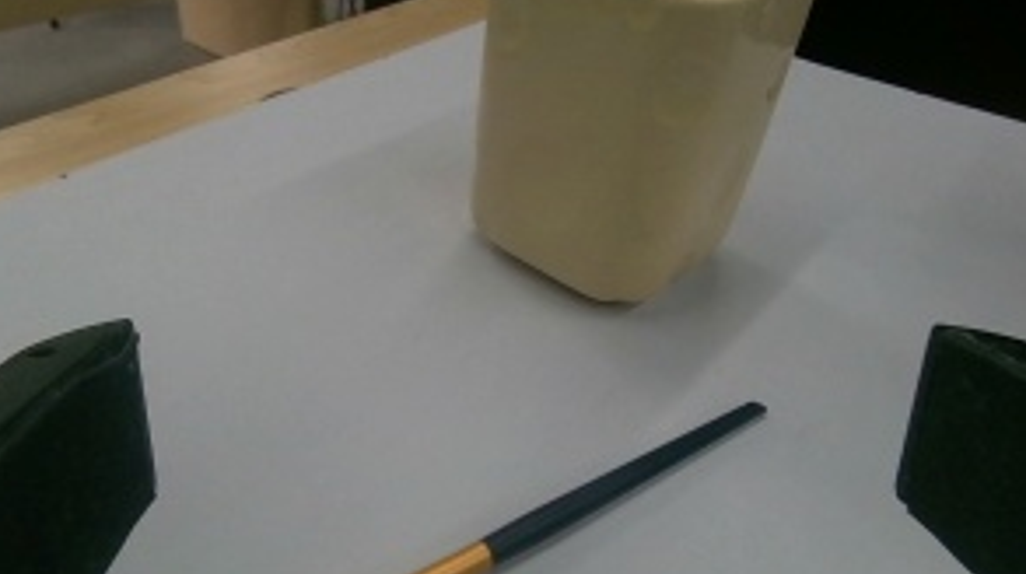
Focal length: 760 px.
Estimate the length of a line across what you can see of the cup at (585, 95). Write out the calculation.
Actual size ≈ 9.5 cm
Opposite edges: (484, 70), (760, 139)
Apparent size = √((760 − 484)² + (139 − 70)²) = 284 px
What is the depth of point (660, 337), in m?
0.267
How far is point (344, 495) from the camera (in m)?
0.208
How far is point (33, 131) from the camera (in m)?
0.392
